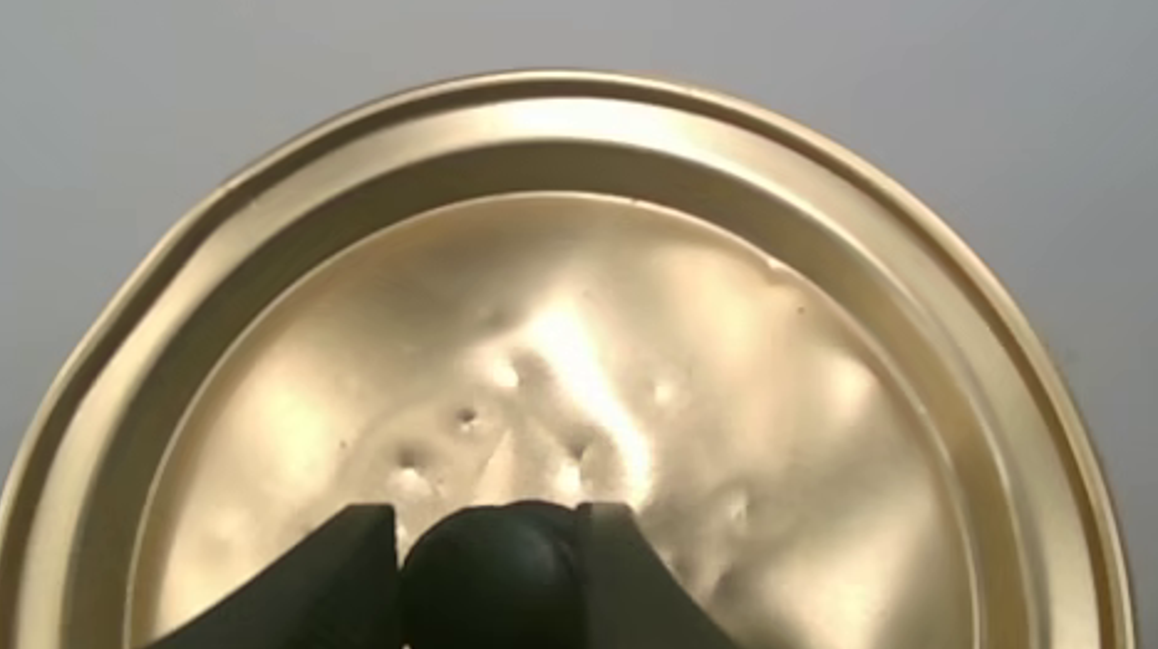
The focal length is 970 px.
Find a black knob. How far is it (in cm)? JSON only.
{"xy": [492, 593], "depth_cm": 11.6}
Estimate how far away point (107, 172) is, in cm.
30.2
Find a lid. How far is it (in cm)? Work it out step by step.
Position in the image: (569, 288)
Edges: (73, 358), (1113, 530)
Apparent size = √((1113 − 73)² + (530 − 358)²) = 1054 px
True size ≈ 15.6 cm
Distance from the camera = focal length × true size ÷ apparent size = 970 × 15.6 ÷ 1054 = 14.4 cm
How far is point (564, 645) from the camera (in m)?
0.12
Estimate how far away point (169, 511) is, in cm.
15.8
